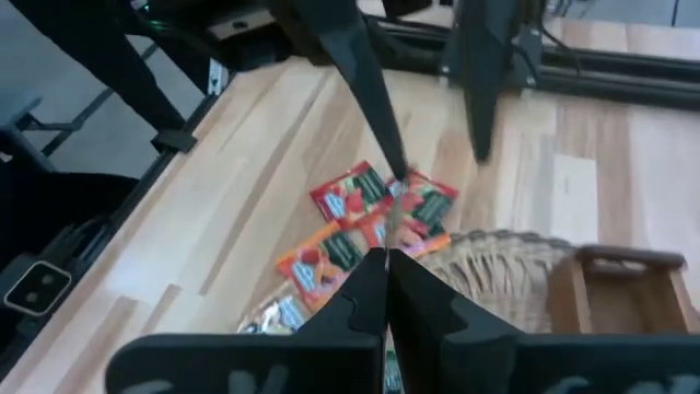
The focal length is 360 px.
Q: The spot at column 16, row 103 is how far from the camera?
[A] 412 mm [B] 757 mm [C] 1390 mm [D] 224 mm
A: B
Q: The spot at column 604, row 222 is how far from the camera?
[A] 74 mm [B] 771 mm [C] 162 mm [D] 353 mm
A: D
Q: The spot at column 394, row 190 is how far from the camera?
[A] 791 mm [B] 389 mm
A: B
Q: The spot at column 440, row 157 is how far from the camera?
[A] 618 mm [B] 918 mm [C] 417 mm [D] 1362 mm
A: C
